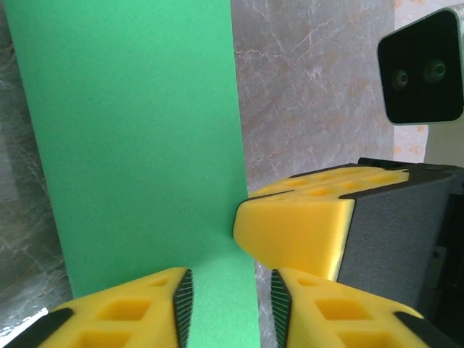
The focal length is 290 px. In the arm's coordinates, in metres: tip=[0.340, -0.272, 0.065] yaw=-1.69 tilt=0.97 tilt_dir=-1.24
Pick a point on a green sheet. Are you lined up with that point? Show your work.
Green sheet: at (131, 86)
Spot straight below the gripper: (205, 271)
Error right in the image ≈ -0.022 m
Error up in the image ≈ 0.061 m
Image right, in the arm's axes = (cos(yaw), sin(yaw)) = (cos(-1.69), sin(-1.69)) = (-0.119, -0.993)
Image up, in the arm's axes = (-sin(yaw), cos(yaw)) = (0.993, -0.119)
Move = error right × image right + error up × image up = -0.022 × (-0.119, -0.993) + 0.061 × (0.993, -0.119) = (0.063, 0.015) m
Target = tip + move = (0.340, -0.272) + (0.063, 0.015) = (0.403, -0.257) m
Distance to move = √(0.063² + 0.015²) = 0.065 m
Lined up (within 0.02 m)? 0.065 ≥ 0.02, so no
